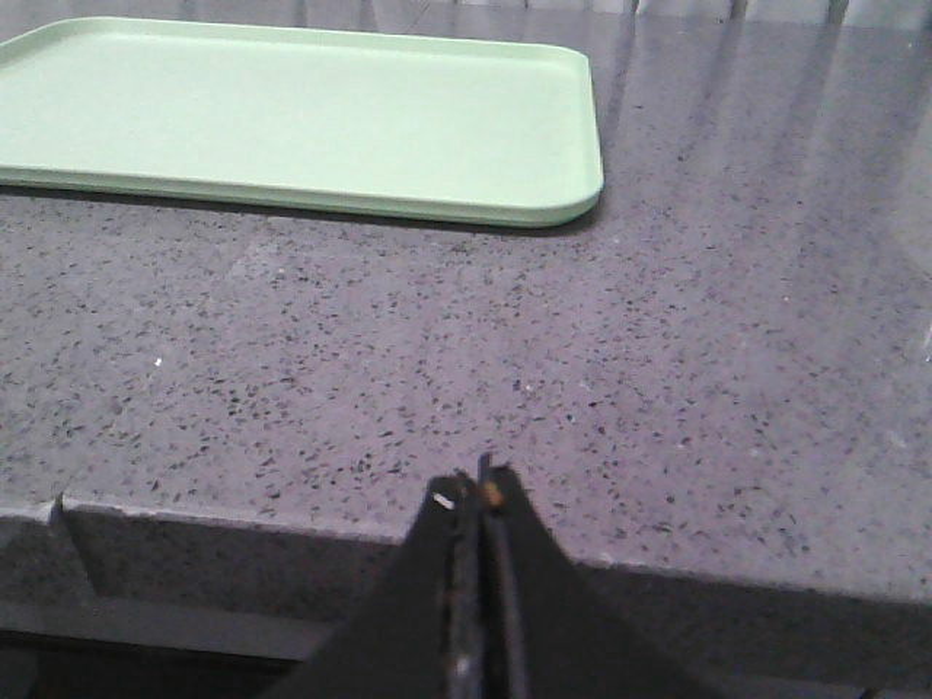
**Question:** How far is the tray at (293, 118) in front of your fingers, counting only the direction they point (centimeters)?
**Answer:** ~31.5 centimeters

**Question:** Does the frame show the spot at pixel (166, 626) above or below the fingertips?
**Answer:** below

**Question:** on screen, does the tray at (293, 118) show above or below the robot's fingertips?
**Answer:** above

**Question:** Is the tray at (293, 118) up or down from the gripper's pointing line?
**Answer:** up

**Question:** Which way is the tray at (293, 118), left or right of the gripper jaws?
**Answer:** left

